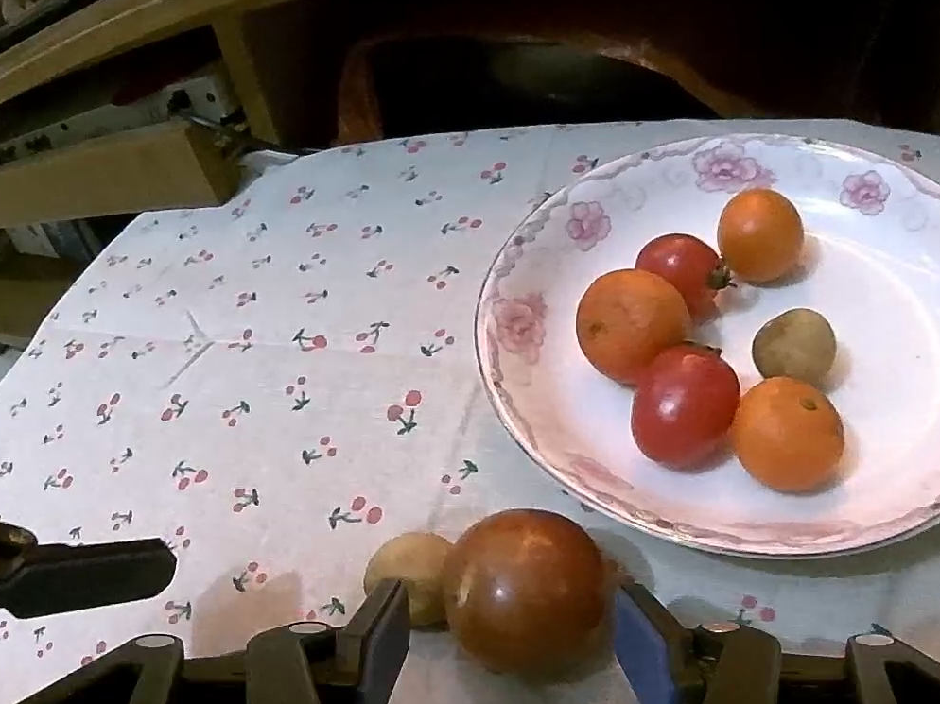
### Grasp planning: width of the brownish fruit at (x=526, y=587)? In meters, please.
0.035 meters.

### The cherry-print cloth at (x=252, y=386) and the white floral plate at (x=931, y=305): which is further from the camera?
The cherry-print cloth.

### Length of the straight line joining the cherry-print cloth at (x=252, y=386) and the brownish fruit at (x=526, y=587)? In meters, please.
0.178 meters.

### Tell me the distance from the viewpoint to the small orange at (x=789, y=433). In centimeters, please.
17.2 centimeters.

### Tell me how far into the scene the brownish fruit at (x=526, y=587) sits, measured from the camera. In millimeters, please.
141 millimeters.

